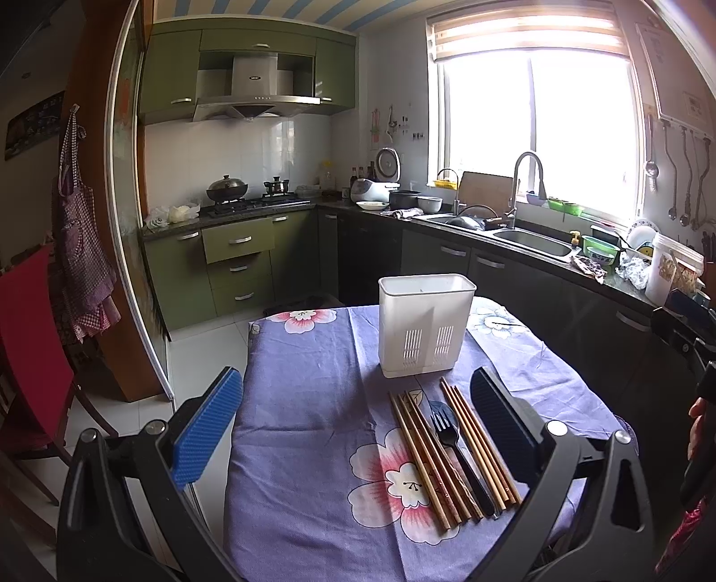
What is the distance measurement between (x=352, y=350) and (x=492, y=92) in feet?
5.924

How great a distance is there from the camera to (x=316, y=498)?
0.811 feet

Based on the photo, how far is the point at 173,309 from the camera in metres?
1.588

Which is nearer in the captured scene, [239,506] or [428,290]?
[239,506]

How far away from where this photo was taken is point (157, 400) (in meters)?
1.143

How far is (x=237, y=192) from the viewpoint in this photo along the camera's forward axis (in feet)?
5.761

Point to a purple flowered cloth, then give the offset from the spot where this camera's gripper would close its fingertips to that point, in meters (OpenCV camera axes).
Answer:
(304, 403), offset (-0.076, 0.131, 0.257)

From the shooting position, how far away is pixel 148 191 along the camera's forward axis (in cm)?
158.5

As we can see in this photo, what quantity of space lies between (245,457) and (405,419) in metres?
0.225

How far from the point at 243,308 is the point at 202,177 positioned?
1.122m

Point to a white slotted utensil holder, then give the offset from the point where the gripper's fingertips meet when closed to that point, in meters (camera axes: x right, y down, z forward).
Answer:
(424, 327), offset (0.102, 0.016, 0.267)

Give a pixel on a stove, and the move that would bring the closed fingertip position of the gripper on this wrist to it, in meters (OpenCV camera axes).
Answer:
(251, 206), offset (-0.751, -0.660, 1.685)

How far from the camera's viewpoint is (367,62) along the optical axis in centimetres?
176.9

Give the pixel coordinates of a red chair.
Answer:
(31, 340)

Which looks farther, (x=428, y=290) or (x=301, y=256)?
(x=301, y=256)

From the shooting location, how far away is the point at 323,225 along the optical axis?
1955mm

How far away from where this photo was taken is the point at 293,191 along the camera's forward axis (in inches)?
93.08

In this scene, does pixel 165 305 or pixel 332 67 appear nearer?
pixel 165 305

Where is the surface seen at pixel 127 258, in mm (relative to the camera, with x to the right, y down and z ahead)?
(-1103, -167, 983)

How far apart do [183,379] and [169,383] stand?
0.171 metres

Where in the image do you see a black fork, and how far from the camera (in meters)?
(452,443), 0.304 meters

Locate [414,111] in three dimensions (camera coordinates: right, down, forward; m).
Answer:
(0.427, -1.316, 1.648)

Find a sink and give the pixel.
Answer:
[533,242]
